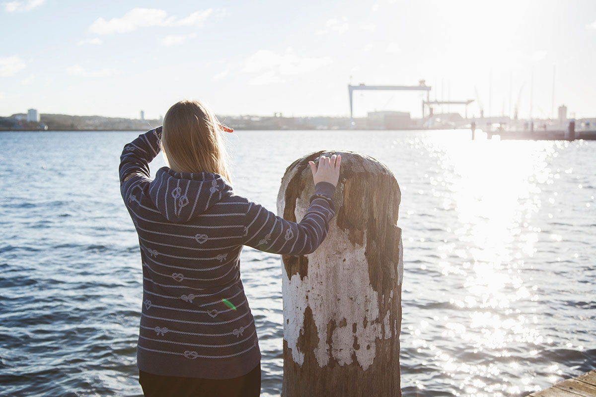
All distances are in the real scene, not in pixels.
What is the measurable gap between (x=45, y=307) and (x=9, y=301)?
0.66 m

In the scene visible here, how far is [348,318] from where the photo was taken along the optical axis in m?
2.31

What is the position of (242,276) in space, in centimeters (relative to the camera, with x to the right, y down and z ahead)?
(-89, 125, 840)

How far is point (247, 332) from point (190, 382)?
27 centimetres

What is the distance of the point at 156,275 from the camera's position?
192 centimetres

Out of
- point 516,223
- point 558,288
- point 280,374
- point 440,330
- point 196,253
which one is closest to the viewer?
point 196,253

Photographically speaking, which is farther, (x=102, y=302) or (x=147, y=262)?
(x=102, y=302)

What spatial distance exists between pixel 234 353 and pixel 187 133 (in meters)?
0.82

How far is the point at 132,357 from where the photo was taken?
5648mm

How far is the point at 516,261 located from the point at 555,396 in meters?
6.69

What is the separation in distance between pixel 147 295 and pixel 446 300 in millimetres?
5999

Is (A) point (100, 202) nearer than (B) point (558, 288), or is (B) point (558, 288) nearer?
(B) point (558, 288)

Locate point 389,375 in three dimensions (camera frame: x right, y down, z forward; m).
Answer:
(0.43, 0.83, 2.45)

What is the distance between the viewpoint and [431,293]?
7535 mm

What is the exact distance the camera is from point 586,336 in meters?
5.95

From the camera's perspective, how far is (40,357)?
555 cm

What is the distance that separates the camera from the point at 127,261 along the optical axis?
9555 millimetres

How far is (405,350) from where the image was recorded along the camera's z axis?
572cm

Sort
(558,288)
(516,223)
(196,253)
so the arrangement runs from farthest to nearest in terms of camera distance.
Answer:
1. (516,223)
2. (558,288)
3. (196,253)

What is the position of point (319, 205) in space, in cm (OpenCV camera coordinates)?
(8, 3, 204)

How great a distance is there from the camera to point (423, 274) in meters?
8.48

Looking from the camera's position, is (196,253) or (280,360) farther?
(280,360)

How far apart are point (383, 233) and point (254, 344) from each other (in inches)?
30.0
